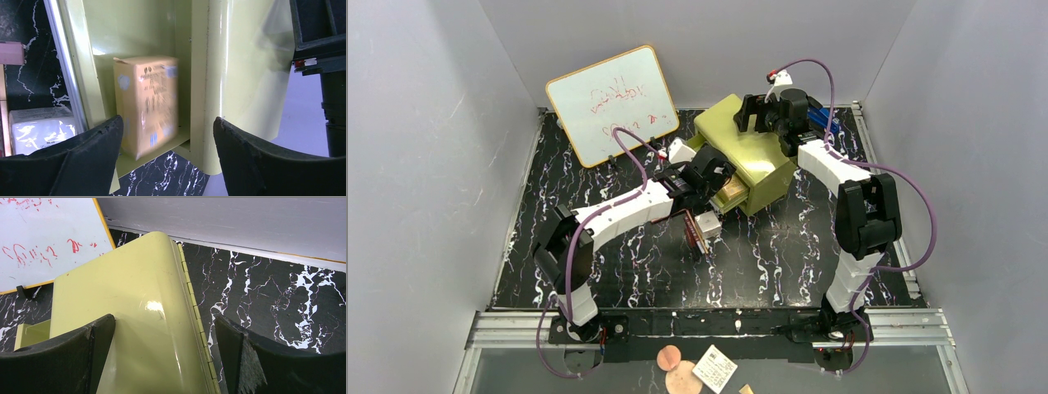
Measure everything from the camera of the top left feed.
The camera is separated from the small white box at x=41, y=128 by eighteen centimetres.
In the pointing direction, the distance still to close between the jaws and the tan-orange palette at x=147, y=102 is two centimetres.
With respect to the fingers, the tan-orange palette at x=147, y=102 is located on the left.
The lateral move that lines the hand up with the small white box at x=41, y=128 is thirteen centimetres to the left.
